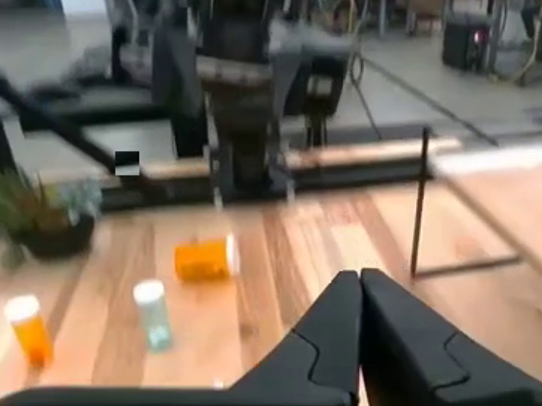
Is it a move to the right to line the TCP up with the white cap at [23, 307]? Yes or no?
no
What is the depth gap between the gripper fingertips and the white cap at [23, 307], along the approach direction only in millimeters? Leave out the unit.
275
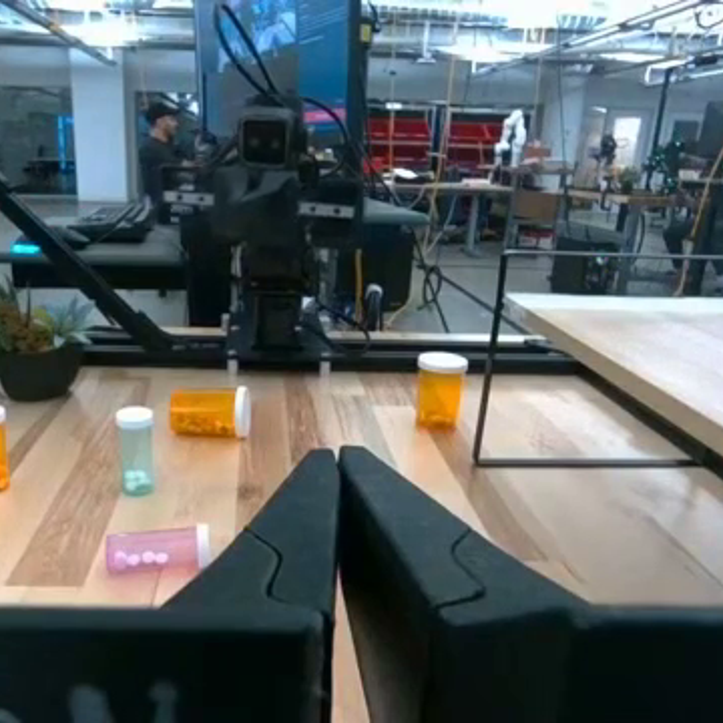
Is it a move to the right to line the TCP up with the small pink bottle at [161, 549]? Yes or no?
no
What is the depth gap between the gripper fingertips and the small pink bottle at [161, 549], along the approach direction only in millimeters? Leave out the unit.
262
